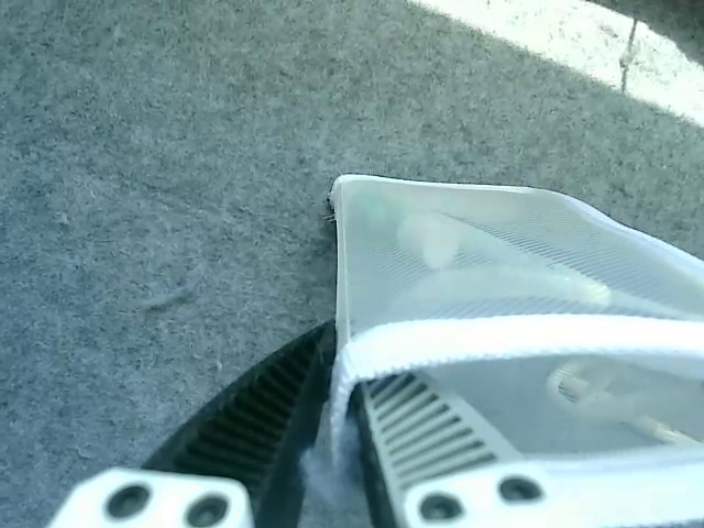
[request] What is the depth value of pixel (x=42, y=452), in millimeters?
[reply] Depth: 281 millimeters.
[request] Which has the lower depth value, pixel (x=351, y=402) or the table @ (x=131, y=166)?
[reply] It's pixel (x=351, y=402).
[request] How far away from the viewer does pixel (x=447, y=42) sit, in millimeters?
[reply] 300 millimeters from the camera.
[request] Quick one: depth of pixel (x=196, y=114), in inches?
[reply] About 11.4 inches.
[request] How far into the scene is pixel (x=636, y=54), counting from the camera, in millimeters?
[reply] Pixel (x=636, y=54) sits about 307 millimeters away.
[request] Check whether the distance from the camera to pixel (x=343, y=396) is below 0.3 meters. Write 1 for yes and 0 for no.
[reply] 1
